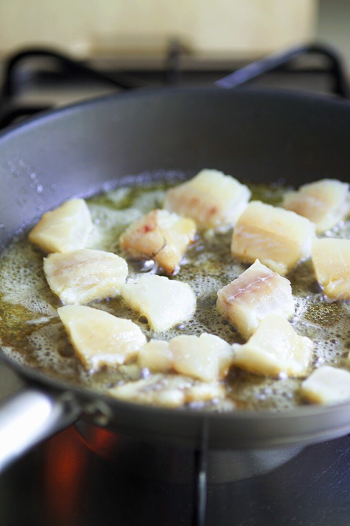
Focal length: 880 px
distance the point at 176,274 and the fish fillet piece at 167,390
Use cm.
14.4cm

Please compare the point at 263,440 and the point at 3,322 and say which is nearer to the camera.
the point at 263,440

I'd like to know the distance between the point at 263,440 and the point at 80,367. Use cm.
13.0cm

What's the depth of the fish fillet piece at 167,390 in this frame, in cm?
47.2cm

Quick one: the point at 80,367 nearer the lens than the point at 176,274? (yes/no)
yes

